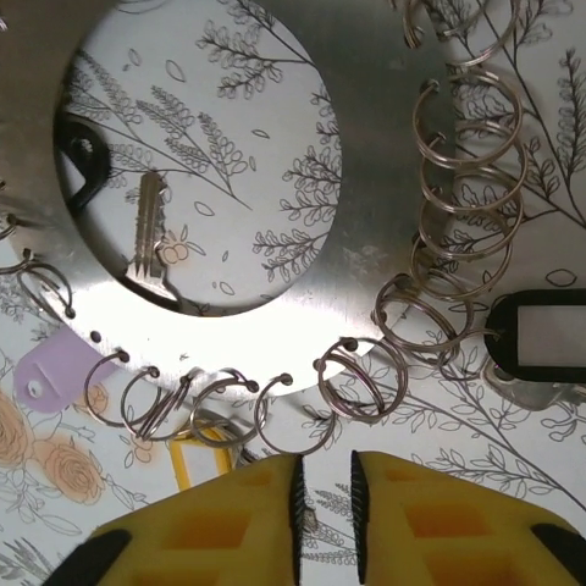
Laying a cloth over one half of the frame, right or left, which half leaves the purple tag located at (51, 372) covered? left
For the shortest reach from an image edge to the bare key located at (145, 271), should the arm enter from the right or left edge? left
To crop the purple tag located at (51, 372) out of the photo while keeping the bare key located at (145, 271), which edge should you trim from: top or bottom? bottom
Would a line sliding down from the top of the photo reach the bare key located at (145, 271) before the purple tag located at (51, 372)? yes
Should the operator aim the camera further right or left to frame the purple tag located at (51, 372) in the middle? left
